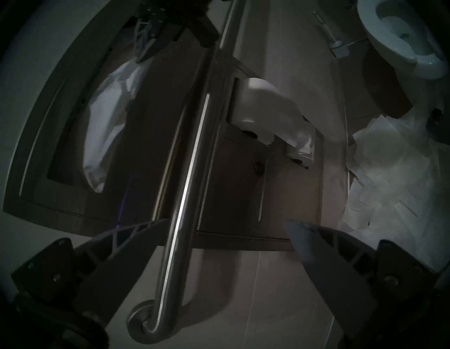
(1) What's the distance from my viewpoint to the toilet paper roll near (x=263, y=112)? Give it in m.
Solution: The camera is 0.364m from the toilet paper roll near (x=263, y=112).
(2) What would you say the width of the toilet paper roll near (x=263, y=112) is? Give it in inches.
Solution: Maybe 5.2in.
